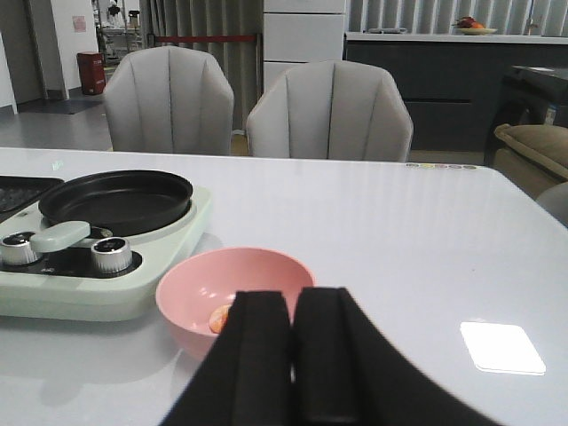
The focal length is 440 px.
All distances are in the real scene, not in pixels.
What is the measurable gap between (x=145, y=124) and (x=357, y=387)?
5.882 ft

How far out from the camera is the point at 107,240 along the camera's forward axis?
39.9 cm

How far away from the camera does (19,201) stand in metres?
0.54

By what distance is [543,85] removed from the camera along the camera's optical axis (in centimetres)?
177.1

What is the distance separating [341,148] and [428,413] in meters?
1.30

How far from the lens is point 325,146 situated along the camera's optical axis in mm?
1363

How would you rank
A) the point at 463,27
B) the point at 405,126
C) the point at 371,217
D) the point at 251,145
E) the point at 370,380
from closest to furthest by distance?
the point at 370,380 < the point at 371,217 < the point at 405,126 < the point at 251,145 < the point at 463,27

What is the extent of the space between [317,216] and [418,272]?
18.6 centimetres

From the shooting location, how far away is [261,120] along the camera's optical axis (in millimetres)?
1281

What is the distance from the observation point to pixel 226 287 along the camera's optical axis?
417mm

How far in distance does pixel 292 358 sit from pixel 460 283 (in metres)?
0.45

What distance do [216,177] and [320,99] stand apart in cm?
64.9

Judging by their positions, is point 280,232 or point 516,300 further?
point 280,232

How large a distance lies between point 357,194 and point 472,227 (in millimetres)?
186

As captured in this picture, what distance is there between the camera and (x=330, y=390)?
0.08m

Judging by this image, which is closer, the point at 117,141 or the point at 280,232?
the point at 280,232

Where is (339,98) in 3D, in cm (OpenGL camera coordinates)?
(17.6, 31.9, -133.1)

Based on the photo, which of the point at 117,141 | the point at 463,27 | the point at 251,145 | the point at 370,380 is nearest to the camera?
the point at 370,380

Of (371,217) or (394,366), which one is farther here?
(371,217)

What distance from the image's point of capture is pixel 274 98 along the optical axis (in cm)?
130.7

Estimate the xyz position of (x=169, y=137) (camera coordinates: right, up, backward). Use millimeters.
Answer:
(-460, 270, -1802)

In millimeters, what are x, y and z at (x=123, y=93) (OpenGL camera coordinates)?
(-600, 415, -1670)

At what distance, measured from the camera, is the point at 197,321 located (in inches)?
15.39
